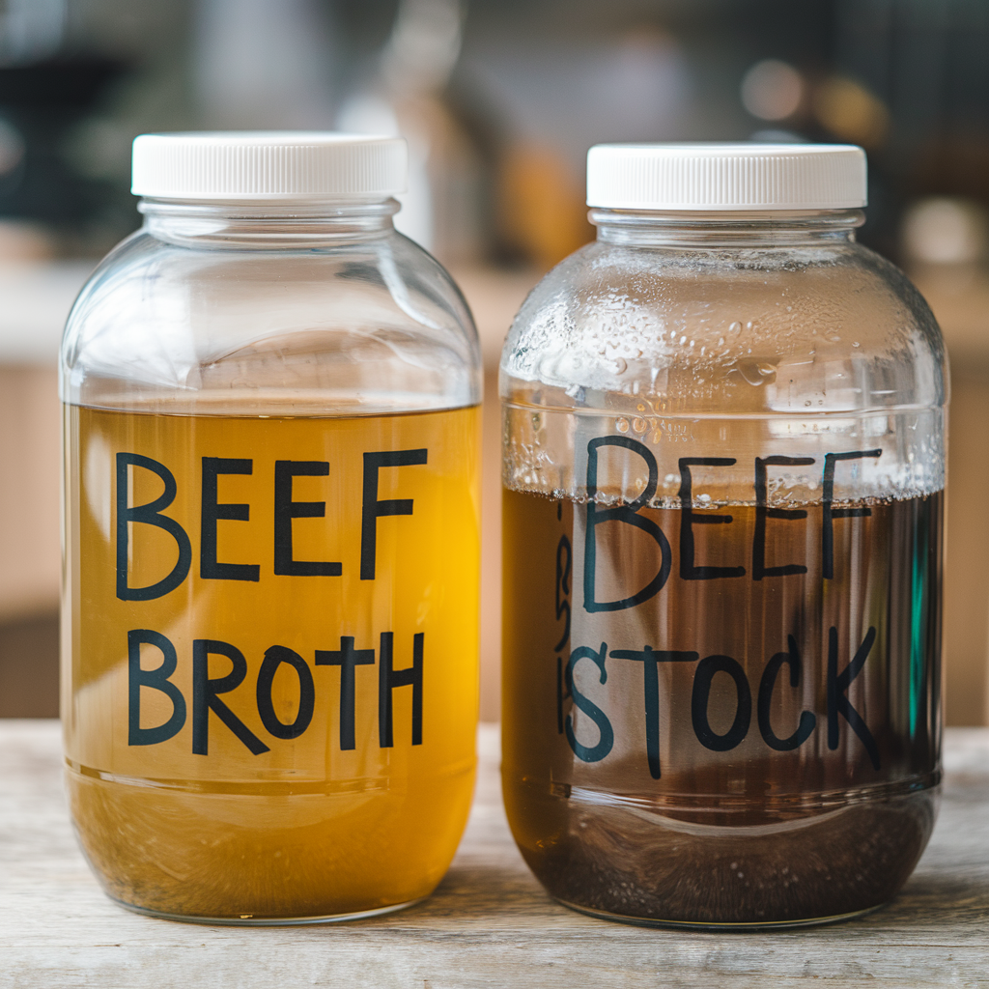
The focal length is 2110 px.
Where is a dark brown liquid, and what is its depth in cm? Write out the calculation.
Position in the image: (722, 708)
Endpoints: (505, 717), (939, 699)
Apparent size = sqrt((939 - 505)^2 + (717 - 699)^2) = 434 px
Physical size ≈ 13.9 cm
Distance from the camera = focal length * physical size / apparent size = 2110 * 13.9 / 434 = 67.6 cm
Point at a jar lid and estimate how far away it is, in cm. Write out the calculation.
Position in the image: (726, 176)
Endpoints: (587, 176), (864, 176)
Apparent size = 864 - 587 = 277 px
Physical size ≈ 8.8 cm
Distance from the camera = focal length * physical size / apparent size = 2110 * 8.8 / 277 = 67.0 cm
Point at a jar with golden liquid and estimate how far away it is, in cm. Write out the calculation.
Position in the image: (269, 542)
Endpoints: (269, 921), (275, 132)
Apparent size = sqrt((275 - 269)^2 + (921 - 132)^2) = 789 px
Physical size ≈ 25.7 cm
Distance from the camera = focal length * physical size / apparent size = 2110 * 25.7 / 789 = 68.7 cm
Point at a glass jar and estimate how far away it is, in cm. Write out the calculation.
Position in the image: (726, 548)
Endpoints: (720, 921), (726, 151)
Apparent size = sqrt((726 - 720)^2 + (921 - 151)^2) = 770 px
Physical size ≈ 24.8 cm
Distance from the camera = focal length * physical size / apparent size = 2110 * 24.8 / 770 = 68.0 cm
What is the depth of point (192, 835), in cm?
68.2
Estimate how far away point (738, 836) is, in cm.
67.1
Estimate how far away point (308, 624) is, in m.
0.675
